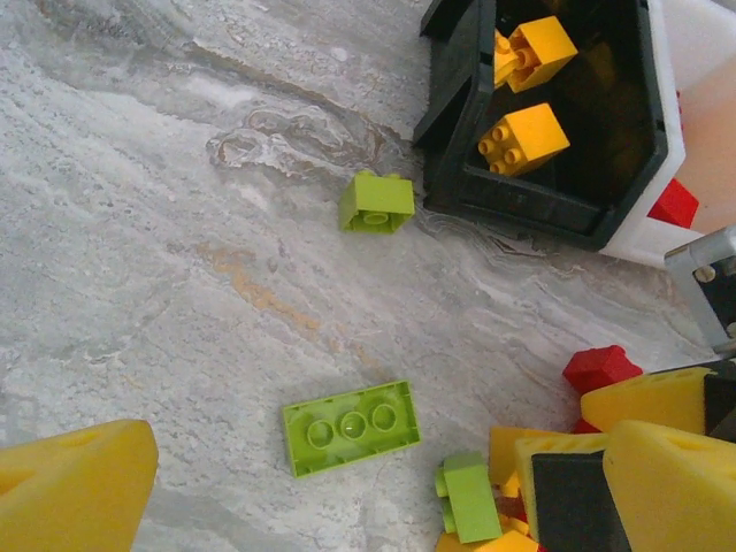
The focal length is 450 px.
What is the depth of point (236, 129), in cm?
24.6
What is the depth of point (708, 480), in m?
0.07
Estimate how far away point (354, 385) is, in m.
0.23
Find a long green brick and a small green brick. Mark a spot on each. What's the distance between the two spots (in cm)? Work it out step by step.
Long green brick: at (351, 427), depth ~ 21.7 cm
Small green brick: at (377, 201), depth ~ 22.8 cm
Gap in the image plane ~ 11.1 cm
Depth gap = 22.8 - 21.7 = 1.1 cm
Distance = sqrt(gap in the image plane**2 + depth gap**2) = sqrt(11.1**2 + 1.1**2) = 11.2 cm
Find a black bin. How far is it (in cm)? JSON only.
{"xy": [451, 138], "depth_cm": 23.9}
